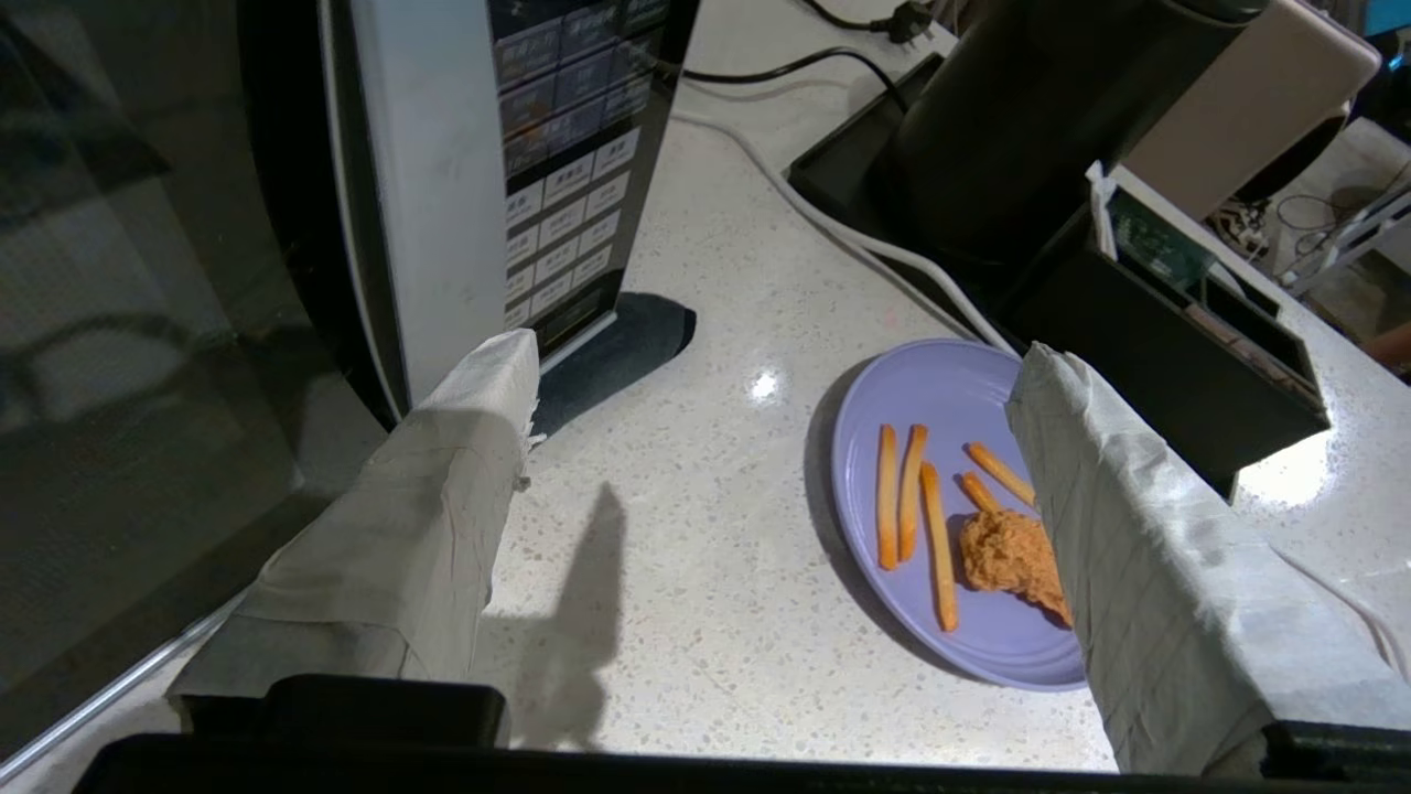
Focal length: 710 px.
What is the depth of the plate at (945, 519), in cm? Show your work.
Real span: about 16.6 cm
Edge pixels: (909, 344), (978, 676)
Span in the image = sqrt((978 - 909)^2 + (676 - 344)^2) = 339 px
Distance = focal length * real span / span in the image = 710 * 16.6 / 339 = 34.8 cm
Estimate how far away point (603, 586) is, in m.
0.31
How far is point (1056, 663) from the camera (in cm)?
32.8
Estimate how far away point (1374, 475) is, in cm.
46.8
